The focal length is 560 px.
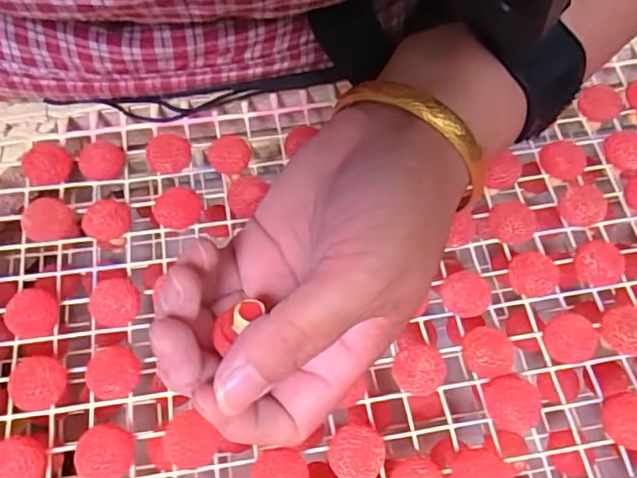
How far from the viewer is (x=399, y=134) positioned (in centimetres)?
19.8

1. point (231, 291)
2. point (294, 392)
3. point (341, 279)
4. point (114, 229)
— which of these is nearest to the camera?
point (341, 279)

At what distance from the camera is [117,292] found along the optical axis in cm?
24.3

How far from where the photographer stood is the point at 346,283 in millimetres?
176

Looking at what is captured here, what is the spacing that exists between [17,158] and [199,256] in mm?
151

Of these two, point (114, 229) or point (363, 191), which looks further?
point (114, 229)

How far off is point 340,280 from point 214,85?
0.158 m

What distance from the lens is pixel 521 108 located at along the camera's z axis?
220mm

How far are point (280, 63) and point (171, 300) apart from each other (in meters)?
0.149

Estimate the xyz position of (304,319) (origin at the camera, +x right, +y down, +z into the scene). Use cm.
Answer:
(-0.4, 2.5, 17.4)

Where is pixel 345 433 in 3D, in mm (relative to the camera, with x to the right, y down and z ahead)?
(11, 77, 220)

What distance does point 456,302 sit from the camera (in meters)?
0.247

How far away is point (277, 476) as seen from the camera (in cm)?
20.9

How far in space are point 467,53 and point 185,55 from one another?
13.1 cm

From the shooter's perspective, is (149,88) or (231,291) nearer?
(231,291)

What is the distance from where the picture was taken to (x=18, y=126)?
295 millimetres

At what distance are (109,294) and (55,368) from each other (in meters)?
0.036

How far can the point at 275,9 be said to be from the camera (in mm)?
220

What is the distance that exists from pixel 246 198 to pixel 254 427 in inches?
4.50

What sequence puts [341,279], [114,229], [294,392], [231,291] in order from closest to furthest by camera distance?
[341,279], [294,392], [231,291], [114,229]

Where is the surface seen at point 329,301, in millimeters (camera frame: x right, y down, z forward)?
(4, 20, 175)

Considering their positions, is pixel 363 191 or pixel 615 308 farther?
pixel 615 308

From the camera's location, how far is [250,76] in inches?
11.38
